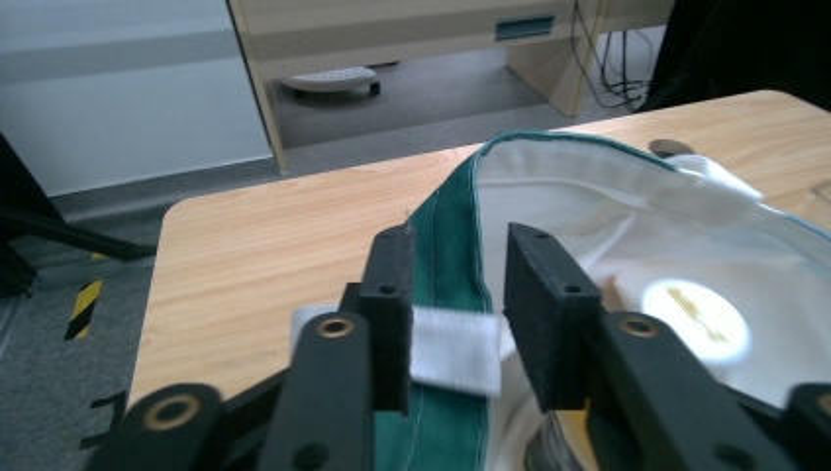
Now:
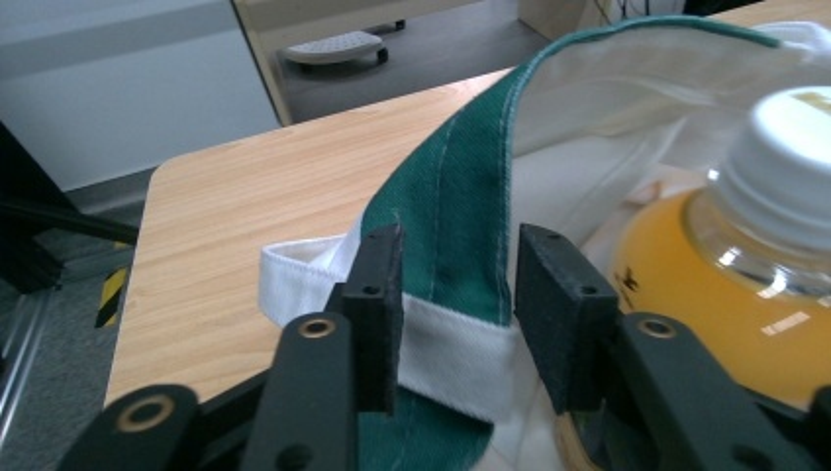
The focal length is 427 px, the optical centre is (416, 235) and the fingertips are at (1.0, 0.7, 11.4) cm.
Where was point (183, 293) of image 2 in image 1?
[194, 334]
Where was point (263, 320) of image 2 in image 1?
[267, 365]
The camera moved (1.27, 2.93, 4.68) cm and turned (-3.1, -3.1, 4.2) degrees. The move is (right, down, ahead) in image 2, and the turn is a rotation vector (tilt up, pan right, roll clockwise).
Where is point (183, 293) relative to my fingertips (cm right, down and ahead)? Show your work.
Same point in image 1: (194, 334)
Lens distortion: small
With the camera's turn undone = (194, 334) rotated by (3.1, 3.1, -4.2) degrees = (232, 322)
Parallax in x = 232 - 183 = 49 px
Pixels from centre = 232 - 416 = -184 px
Depth = (focal length · move right - pixels from centre · move ahead) / parallax = (427 · 1.27 - (-184) · 4.68) / 49 = (542.29 - (-861.12)) / 49 = 1403.41 / 49 = 28.6 cm
Right of the camera = (x - centre x) · depth / focal length = (183 - 416) · 28.6 / 427 = -15.6 cm
Down from the camera = (y - centre y) · depth / focal length = (293 - 235) · 28.6 / 427 = 3.9 cm
From the fingertips = (right, down, depth) - fingertips = (-15.6, 3.9, 28.6) - (1.0, 0.7, 11.4) = (-16.6, 3.2, 17.2) cm
Would closing now pinch that exact spot? no
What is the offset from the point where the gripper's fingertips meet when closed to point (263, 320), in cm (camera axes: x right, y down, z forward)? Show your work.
Same point in image 1: (267, 365)
Lens distortion: small
With the camera's turn undone = (267, 365) rotated by (3.1, 3.1, -4.2) degrees = (303, 348)
Parallax in x = 303 - 263 = 40 px
Pixels from centre = 303 - 416 = -113 px
Depth = (focal length · move right - pixels from centre · move ahead) / parallax = (427 · 1.27 - (-113) · 4.68) / 40 = (542.29 - (-528.84)) / 40 = 1071.13 / 40 = 26.8 cm
Right of the camera = (x - centre x) · depth / focal length = (263 - 416) · 26.8 / 427 = -9.6 cm
Down from the camera = (y - centre y) · depth / focal length = (320 - 235) · 26.8 / 427 = 5.3 cm
From the fingertips = (right, down, depth) - fingertips = (-9.6, 5.3, 26.8) - (1.0, 0.7, 11.4) = (-10.6, 4.6, 15.4) cm
Would closing now pinch that exact spot? no
